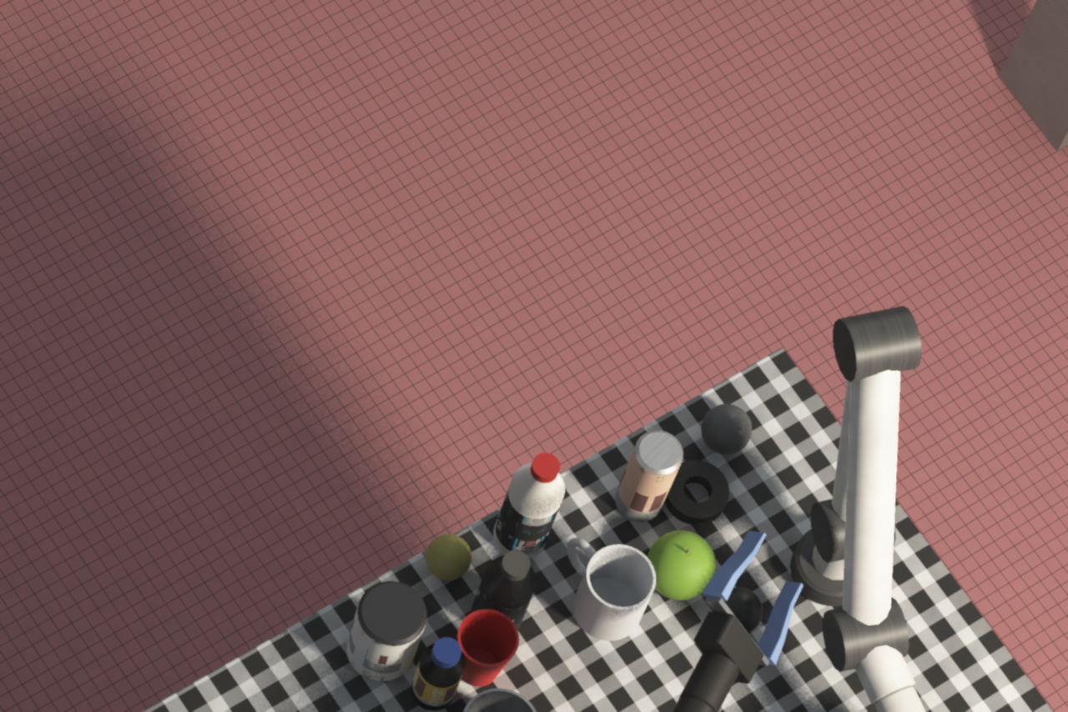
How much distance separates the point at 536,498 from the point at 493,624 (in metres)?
0.14

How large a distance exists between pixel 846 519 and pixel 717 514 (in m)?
0.26

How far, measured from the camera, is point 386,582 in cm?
458.6

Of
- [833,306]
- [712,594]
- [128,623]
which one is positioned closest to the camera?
[712,594]

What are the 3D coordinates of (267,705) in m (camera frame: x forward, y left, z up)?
(4.620, 0.285, -0.374)

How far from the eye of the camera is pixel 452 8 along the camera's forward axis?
19.963 feet

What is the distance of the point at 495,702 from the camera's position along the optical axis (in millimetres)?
4616

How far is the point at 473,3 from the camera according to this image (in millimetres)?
6094

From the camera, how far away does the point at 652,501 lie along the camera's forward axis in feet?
15.52

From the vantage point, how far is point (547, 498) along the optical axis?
461.7 centimetres

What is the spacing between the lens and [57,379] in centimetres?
573.8

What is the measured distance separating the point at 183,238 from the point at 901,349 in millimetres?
1638

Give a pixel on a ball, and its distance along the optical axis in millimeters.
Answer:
[448, 557], 4676 millimeters

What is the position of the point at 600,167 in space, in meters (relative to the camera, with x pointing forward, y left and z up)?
(6.008, -0.092, 0.261)

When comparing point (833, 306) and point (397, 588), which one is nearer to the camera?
point (397, 588)

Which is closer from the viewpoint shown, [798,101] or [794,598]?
[794,598]

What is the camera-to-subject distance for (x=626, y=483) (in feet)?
15.52

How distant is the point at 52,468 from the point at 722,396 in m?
1.18
